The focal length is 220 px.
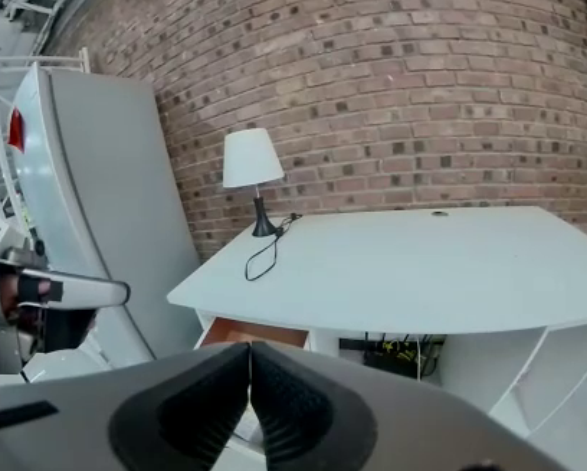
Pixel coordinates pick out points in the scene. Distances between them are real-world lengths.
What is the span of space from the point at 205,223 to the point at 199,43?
2.907 feet

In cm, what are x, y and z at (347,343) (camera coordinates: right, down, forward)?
(29.7, 56.5, 108.7)

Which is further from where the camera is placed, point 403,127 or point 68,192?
point 403,127

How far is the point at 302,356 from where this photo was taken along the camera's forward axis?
0.082 meters

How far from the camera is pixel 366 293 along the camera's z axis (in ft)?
1.356

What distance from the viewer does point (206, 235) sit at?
1.116 metres

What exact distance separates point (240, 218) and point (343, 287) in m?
0.711

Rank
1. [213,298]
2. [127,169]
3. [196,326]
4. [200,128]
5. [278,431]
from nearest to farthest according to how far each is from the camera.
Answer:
[278,431] < [213,298] < [127,169] < [200,128] < [196,326]

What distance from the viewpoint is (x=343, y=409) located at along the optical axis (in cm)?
4.9

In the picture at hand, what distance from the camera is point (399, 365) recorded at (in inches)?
36.34

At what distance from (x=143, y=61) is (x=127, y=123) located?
0.492m

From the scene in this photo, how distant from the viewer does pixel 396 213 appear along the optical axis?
0.805m

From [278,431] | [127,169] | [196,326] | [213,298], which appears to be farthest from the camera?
[196,326]

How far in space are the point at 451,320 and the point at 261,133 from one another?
0.673 meters

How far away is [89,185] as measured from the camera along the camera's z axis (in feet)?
1.742

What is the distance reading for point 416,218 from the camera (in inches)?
29.12

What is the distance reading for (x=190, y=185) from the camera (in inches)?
40.22

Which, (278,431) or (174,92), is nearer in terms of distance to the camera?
(278,431)

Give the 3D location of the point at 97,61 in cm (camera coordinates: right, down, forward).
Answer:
(-119.1, -114.6, 81.5)

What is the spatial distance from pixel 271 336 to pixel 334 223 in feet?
1.460

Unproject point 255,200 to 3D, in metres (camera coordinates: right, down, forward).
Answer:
(-0.135, -0.125, 0.767)

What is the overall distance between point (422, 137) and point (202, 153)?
93.2 centimetres

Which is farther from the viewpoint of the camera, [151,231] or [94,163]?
[151,231]
